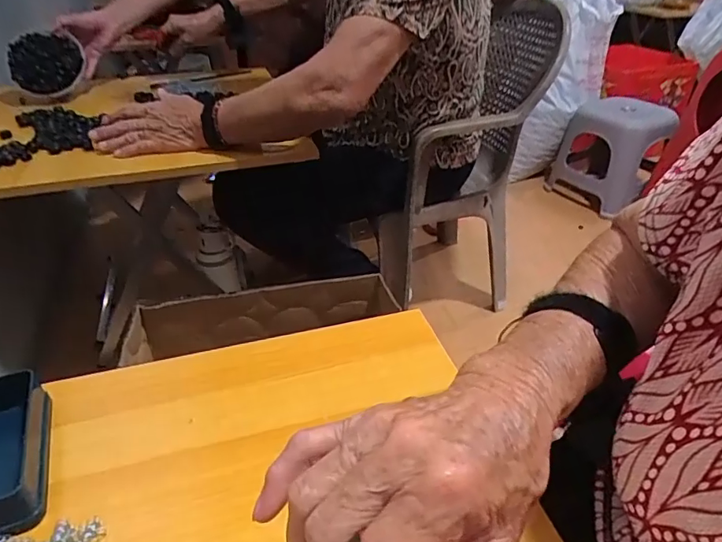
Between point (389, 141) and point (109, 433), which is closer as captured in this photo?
point (109, 433)

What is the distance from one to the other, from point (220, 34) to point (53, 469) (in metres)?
1.156

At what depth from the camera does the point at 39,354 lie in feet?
5.215

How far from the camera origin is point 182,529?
297 millimetres

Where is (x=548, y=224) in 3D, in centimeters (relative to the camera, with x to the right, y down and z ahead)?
(62.2, -15.5, 168.2)

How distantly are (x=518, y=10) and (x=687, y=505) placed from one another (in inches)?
45.16

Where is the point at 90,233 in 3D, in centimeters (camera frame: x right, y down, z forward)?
(-80.9, -11.2, 151.6)

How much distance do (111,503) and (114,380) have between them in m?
0.106

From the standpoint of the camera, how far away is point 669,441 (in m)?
0.236

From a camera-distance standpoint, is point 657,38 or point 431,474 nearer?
point 431,474

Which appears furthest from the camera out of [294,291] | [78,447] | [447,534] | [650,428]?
[294,291]

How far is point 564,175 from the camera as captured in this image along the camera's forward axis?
1.827m

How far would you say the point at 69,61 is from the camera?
0.990 meters

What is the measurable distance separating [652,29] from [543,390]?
2.716 meters

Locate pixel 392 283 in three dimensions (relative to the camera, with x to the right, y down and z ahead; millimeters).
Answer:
(66, 26, 1058)

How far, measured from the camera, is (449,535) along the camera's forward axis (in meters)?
0.184

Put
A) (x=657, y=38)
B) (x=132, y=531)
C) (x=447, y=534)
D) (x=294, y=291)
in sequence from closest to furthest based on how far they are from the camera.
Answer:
(x=447, y=534), (x=132, y=531), (x=294, y=291), (x=657, y=38)

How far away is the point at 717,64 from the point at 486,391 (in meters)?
1.414

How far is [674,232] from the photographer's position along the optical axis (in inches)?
11.15

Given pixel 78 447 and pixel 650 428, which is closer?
pixel 650 428

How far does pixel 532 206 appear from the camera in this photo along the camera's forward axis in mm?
1776

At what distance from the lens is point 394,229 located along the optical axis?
3.305 ft

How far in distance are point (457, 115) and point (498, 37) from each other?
1.023ft
